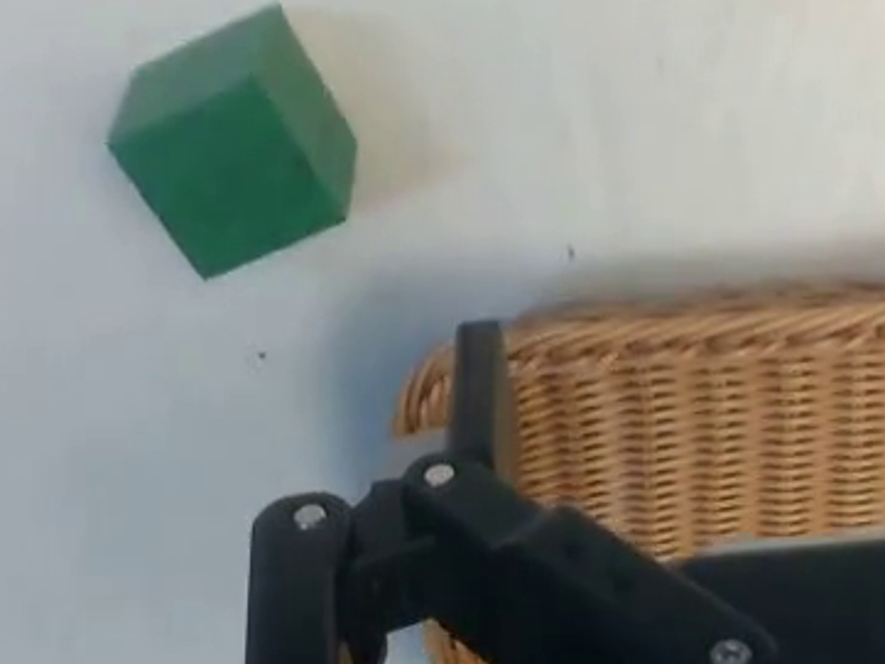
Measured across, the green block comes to 65 millimetres.
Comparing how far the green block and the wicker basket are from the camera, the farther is the wicker basket.
